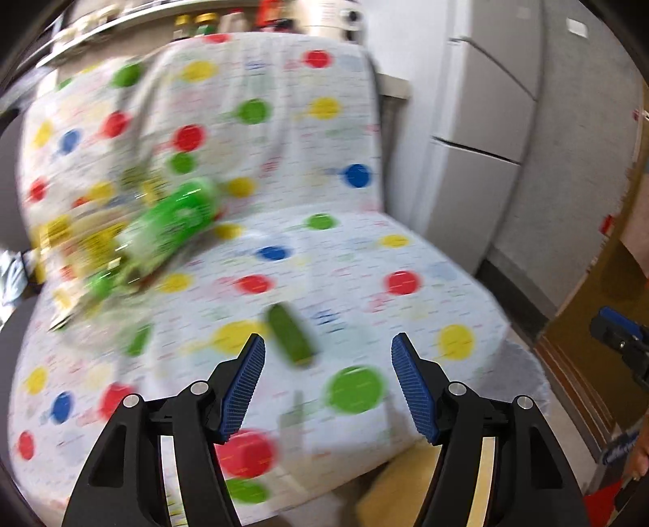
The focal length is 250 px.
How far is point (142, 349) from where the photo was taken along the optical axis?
0.602ft

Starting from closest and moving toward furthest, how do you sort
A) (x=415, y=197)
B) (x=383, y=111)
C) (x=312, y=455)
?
(x=312, y=455) < (x=383, y=111) < (x=415, y=197)

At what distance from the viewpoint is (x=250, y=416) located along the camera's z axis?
6.44 inches

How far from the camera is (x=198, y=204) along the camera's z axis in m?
0.285

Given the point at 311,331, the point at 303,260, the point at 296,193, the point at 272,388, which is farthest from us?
the point at 296,193

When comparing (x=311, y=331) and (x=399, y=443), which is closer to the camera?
(x=399, y=443)

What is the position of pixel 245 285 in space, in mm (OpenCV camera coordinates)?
(-96, 11, 281)

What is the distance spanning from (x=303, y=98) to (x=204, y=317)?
13.92 inches

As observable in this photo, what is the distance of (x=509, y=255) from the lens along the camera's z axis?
875 mm

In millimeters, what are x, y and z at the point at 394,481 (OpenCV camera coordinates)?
(64, 195, 172)

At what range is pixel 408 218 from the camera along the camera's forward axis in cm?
63.7

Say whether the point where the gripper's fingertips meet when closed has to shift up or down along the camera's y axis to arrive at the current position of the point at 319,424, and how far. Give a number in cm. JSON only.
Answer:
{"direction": "down", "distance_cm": 7.9}

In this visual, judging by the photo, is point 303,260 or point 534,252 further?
point 534,252

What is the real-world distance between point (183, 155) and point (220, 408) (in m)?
0.359

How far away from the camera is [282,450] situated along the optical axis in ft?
0.489

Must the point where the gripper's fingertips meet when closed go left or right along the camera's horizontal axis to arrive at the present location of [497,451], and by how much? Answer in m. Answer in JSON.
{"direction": "right", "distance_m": 0.055}

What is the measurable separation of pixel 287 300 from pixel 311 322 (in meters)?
0.041

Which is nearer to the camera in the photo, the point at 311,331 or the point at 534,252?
the point at 311,331

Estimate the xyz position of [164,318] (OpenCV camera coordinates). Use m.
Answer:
(-0.168, 0.043, 0.217)

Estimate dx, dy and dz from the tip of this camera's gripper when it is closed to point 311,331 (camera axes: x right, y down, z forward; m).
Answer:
(-0.015, 0.019, 0.109)

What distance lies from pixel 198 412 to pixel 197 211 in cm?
28.8

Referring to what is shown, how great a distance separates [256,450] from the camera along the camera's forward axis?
0.476 feet

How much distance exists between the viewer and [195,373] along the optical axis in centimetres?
17.9

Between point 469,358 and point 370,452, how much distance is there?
141 millimetres

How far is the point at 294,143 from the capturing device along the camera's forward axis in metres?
0.361

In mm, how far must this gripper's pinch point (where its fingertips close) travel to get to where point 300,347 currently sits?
75

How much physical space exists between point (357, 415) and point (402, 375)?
10.3 centimetres
